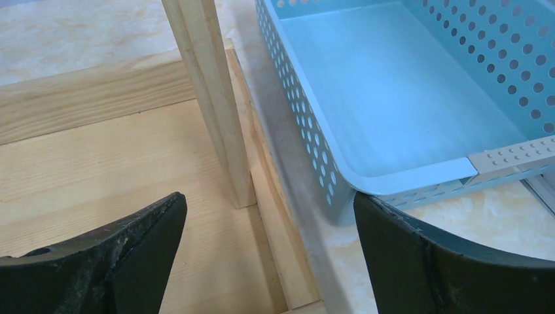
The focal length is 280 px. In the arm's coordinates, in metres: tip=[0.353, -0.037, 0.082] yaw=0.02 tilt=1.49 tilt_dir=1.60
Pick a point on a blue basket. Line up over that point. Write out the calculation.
Blue basket: at (392, 98)
Going straight down, the gripper lands at: (272, 212)
Offset right in the image ≈ 0.115 m
Offset up in the image ≈ 0.143 m
Image right, in the arm's axes = (cos(yaw), sin(yaw)) = (cos(0.02), sin(0.02)) = (1.000, 0.020)
Image up, in the arm's axes = (-sin(yaw), cos(yaw)) = (-0.020, 1.000)
Move = offset right × image right + offset up × image up = 0.115 × (1.000, 0.020) + 0.143 × (-0.020, 1.000) = (0.112, 0.145) m
Goal = tip + move = (0.353, -0.037) + (0.112, 0.145) = (0.465, 0.108) m
Distance to move = √(0.112² + 0.145²) = 0.183 m
Already lined up (within 0.02 m)? 0.183 ≥ 0.02, so no
